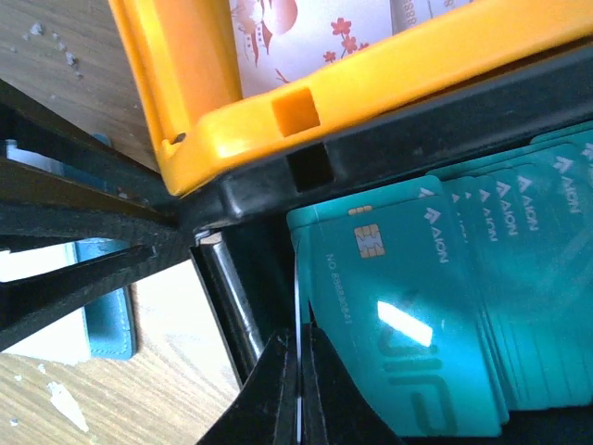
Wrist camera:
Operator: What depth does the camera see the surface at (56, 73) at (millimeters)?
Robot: 158 millimeters
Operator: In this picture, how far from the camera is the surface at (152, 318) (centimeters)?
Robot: 16.8 centimeters
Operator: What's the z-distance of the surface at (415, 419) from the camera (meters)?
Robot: 0.128 meters
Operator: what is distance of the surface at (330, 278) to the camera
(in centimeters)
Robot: 12.6 centimeters
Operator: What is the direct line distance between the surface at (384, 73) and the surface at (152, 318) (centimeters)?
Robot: 15.2 centimeters
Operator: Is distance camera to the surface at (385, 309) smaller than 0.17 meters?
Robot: yes
